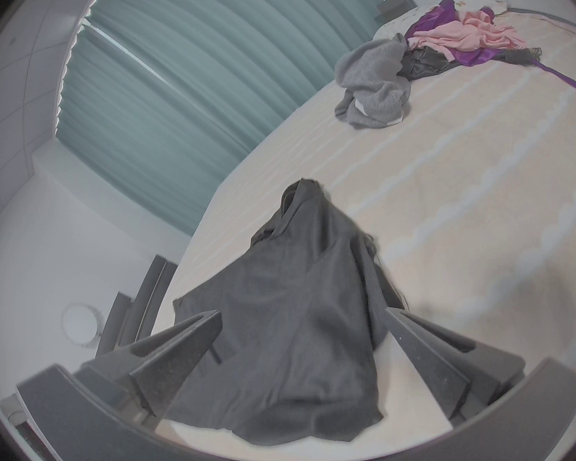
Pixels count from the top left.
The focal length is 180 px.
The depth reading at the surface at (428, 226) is 0.13 m.
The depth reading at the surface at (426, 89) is 0.21 m.
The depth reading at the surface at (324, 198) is 0.24 m.
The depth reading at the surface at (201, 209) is 2.11 m.
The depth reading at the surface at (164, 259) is 2.07 m.
